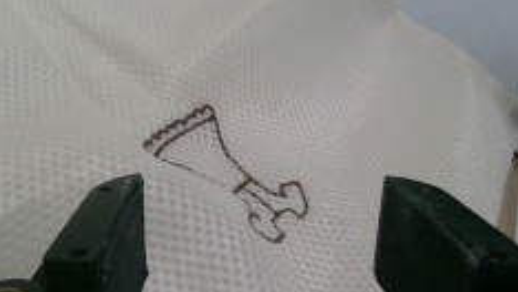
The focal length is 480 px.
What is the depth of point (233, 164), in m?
0.224
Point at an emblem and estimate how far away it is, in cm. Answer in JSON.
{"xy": [229, 169], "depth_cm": 22.2}
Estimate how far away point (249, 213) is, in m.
0.203
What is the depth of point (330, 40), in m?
0.281
